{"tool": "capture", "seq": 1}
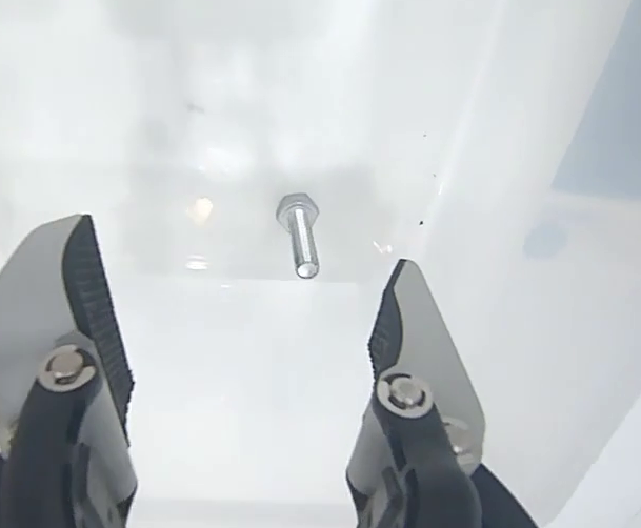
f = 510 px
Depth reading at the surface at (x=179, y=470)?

~26.8 cm

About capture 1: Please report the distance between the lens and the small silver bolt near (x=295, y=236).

~17.1 cm

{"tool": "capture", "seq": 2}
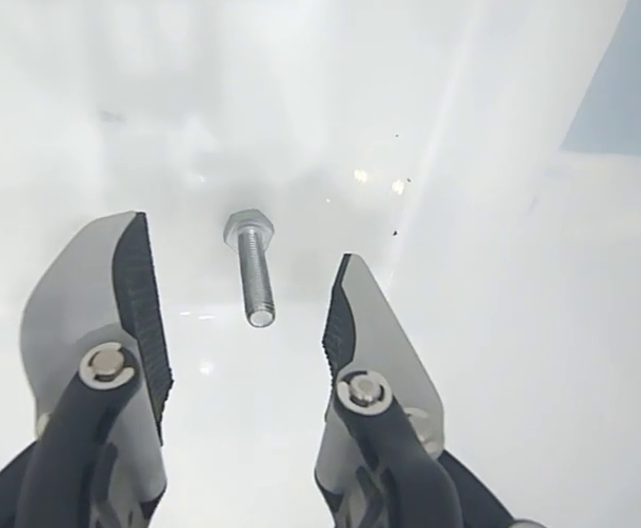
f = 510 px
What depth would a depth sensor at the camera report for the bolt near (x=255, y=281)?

~12.8 cm

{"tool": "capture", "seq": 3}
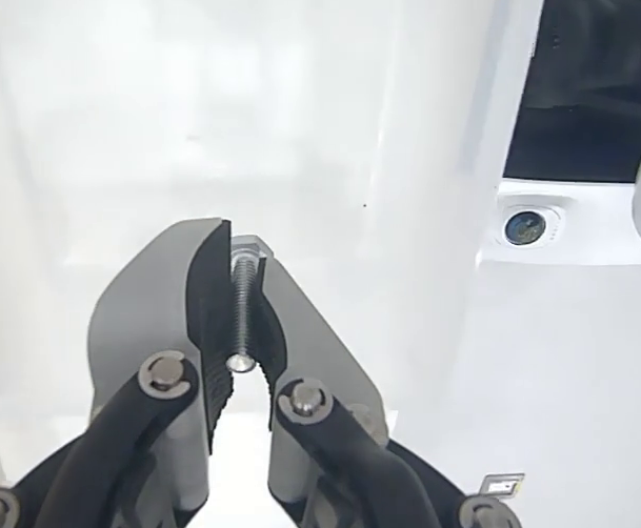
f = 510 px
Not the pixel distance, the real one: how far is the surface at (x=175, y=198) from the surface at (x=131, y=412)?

~18.4 cm

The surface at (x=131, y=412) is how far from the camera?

~7.9 cm

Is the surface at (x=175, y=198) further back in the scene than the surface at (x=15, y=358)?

no

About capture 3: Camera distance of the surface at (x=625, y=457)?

~139.7 cm

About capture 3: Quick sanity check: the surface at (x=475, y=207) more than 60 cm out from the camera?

no

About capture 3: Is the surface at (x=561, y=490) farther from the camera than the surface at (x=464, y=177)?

yes

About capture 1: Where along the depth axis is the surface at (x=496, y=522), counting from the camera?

~8.1 cm

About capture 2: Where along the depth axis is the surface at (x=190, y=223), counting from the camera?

~15.0 cm

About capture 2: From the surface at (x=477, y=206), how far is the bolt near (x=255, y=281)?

~8.0 cm

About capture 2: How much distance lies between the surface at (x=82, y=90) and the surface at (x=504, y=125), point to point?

~11.6 cm

